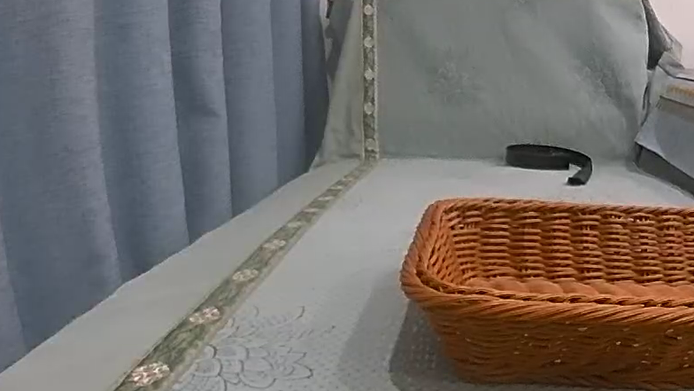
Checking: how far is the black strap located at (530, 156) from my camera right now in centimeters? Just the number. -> 108.4
